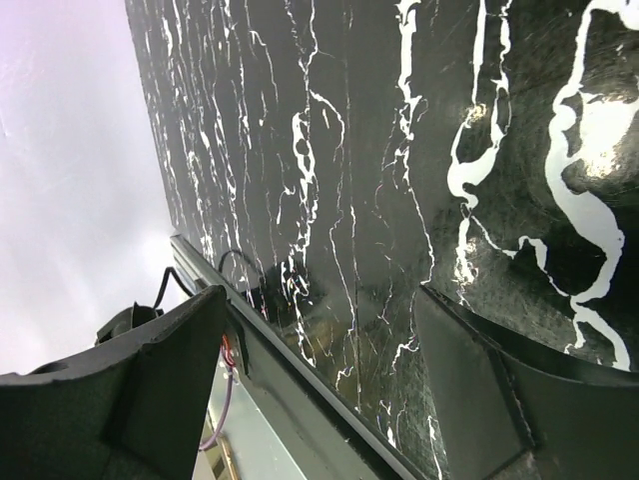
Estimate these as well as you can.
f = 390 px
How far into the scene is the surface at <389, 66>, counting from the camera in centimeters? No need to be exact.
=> 17
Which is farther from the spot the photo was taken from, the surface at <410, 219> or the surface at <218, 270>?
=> surface at <218, 270>
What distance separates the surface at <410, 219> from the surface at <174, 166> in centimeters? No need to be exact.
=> 51
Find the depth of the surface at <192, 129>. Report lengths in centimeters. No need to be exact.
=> 46
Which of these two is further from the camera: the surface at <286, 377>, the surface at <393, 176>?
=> surface at <286, 377>
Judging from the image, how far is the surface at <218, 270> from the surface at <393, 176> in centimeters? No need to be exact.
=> 39
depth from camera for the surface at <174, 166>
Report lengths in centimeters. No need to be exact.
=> 60
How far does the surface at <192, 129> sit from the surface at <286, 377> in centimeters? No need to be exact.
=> 30
